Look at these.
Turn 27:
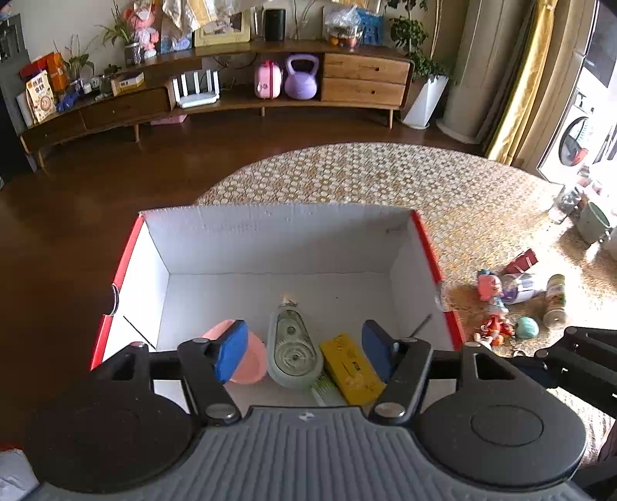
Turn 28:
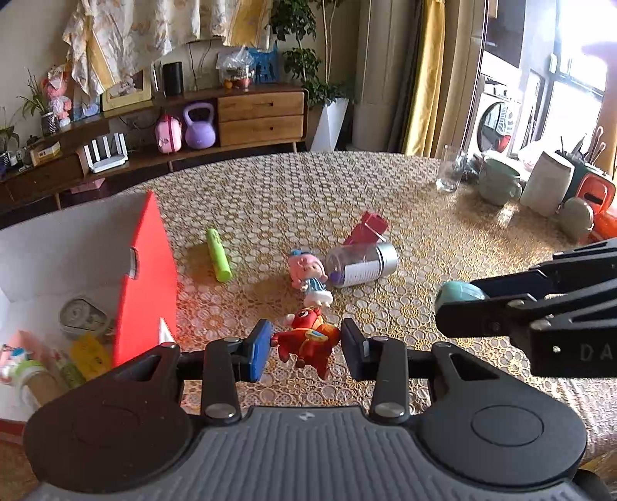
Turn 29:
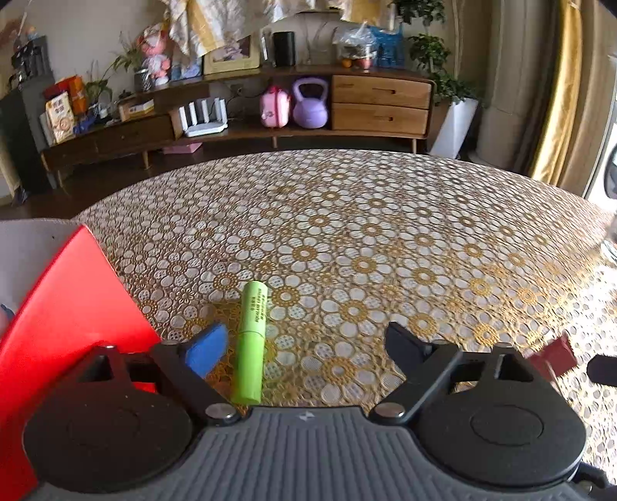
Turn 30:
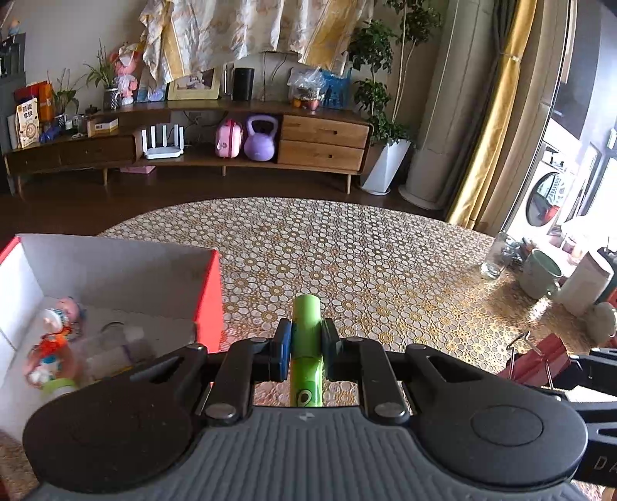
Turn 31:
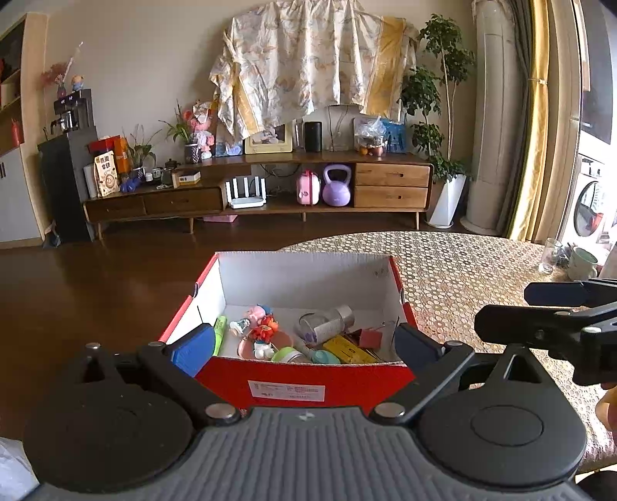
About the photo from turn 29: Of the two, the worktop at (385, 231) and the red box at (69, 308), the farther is the worktop.
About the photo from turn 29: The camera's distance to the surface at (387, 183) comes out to 321 mm.
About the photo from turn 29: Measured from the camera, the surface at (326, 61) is 1385 mm away.
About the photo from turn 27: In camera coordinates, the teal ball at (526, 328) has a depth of 288 mm.
